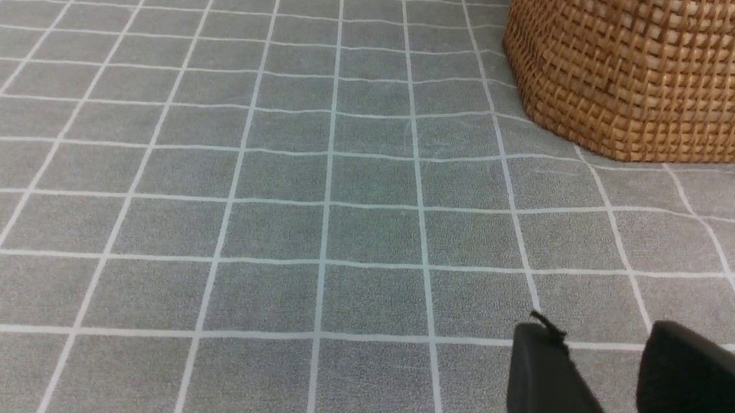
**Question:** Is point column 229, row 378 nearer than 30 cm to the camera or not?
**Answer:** yes

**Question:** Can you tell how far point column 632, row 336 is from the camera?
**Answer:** 25.0 cm

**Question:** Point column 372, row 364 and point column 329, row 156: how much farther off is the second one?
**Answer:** 9.1 cm

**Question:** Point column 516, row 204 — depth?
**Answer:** 30.4 cm

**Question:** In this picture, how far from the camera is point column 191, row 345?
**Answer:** 23.5 cm

